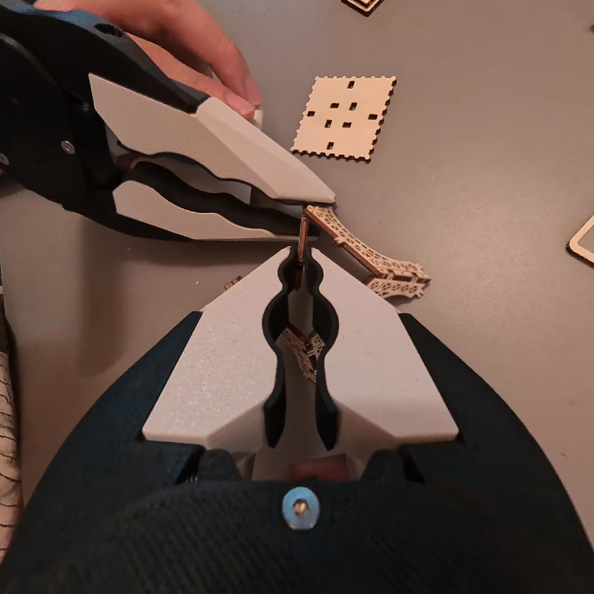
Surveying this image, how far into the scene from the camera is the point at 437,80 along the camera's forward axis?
0.156 meters

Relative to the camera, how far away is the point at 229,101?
14.7cm

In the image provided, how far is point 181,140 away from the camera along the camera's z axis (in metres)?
0.126

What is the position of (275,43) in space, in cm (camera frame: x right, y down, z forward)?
(-1.4, -16.1, 20.0)

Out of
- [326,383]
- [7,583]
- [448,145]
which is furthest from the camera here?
[448,145]

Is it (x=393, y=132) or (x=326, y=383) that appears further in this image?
(x=393, y=132)

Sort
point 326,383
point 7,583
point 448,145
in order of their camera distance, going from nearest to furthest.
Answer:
1. point 7,583
2. point 326,383
3. point 448,145

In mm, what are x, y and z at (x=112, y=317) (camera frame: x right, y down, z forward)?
(-120, 12, 217)

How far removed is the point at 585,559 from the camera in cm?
5.0

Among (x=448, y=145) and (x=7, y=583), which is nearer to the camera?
(x=7, y=583)

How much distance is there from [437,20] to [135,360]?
0.252m

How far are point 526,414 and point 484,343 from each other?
0.094ft

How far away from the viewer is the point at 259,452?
0.165 meters

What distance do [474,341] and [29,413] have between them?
28.1 centimetres

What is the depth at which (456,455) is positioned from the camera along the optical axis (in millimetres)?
62

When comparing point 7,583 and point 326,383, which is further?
point 326,383

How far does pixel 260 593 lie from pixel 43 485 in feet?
0.136

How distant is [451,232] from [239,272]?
0.360 ft

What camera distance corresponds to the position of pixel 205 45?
0.147m

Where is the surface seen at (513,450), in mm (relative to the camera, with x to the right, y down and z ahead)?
(40, 28, 63)

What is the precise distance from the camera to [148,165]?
0.503 ft

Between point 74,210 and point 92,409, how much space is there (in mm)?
142

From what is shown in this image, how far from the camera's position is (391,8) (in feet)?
0.563
